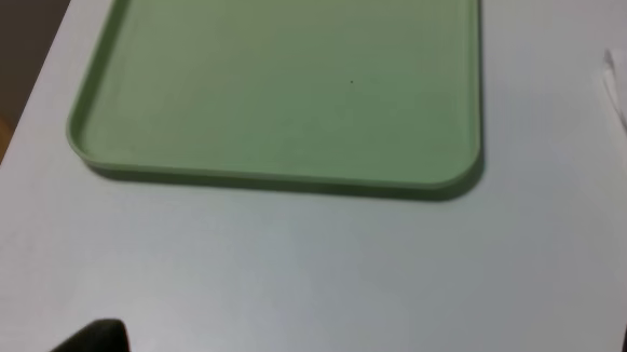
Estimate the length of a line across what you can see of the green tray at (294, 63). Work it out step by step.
Real span ≈ 23.9 cm
Edge pixels: (90, 67), (479, 67)
Span in the image = 479 − 90 = 389 px
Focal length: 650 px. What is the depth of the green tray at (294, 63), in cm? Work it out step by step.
Depth = focal length × real span / span in the image = 650 × 23.9 / 389 = 39.9 cm
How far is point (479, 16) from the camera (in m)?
0.431
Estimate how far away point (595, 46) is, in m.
0.415
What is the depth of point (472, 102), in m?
0.392
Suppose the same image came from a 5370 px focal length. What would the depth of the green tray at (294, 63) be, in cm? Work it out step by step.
Depth = focal length × real span / span in the image = 5370 × 23.9 / 389 = 329.9 cm
